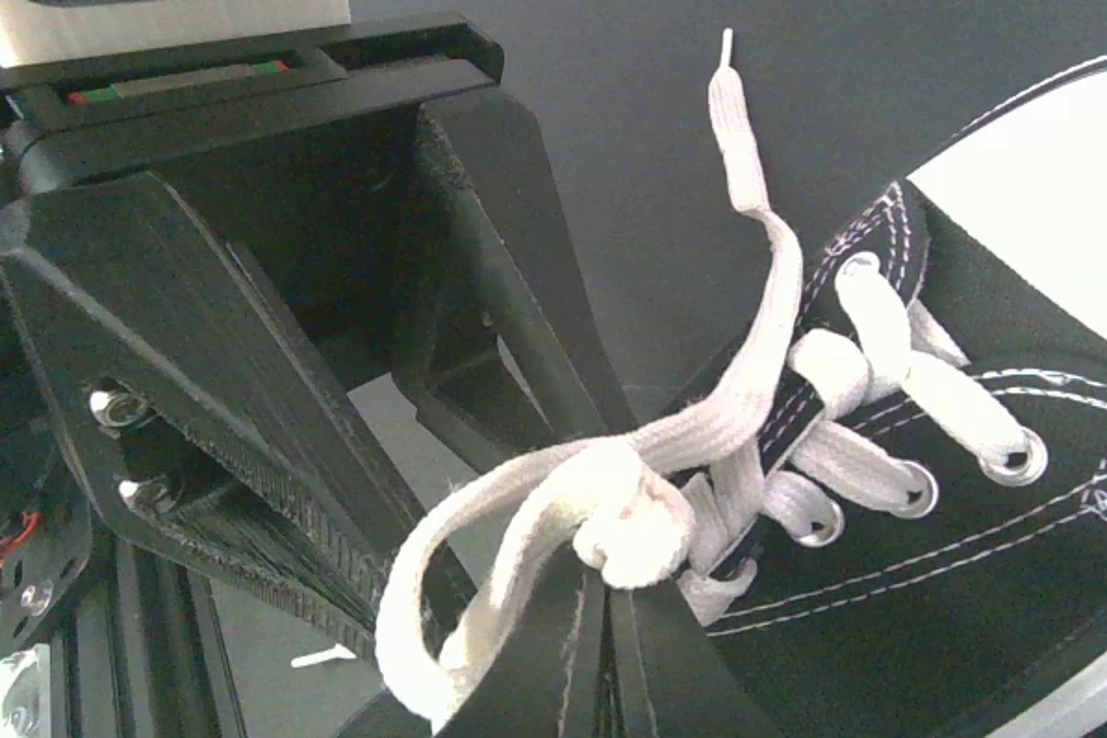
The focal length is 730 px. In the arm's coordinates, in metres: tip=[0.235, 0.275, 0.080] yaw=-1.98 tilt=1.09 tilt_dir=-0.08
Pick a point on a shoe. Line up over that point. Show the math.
Shoe: pixel (967, 596)
Where the gripper would land: (606, 581)
Error right in the image ≈ 0.037 m
Error up in the image ≈ 0.002 m
Image right, in the arm's axes = (cos(yaw), sin(yaw)) = (cos(-1.98), sin(-1.98)) = (-0.398, -0.917)
Image up, in the arm's axes = (-sin(yaw), cos(yaw)) = (0.917, -0.398)
Move = error right × image right + error up × image up = 0.037 × (-0.398, -0.917) + 0.002 × (0.917, -0.398) = (-0.013, -0.035) m
Goal = tip + move = (0.235, 0.275) + (-0.013, -0.035) = (0.222, 0.240) m
Distance to move = √((-0.013)² + (-0.035)²) = 0.037 m
Lined up already (within 0.02 m)? 0.037 ≥ 0.02, so no
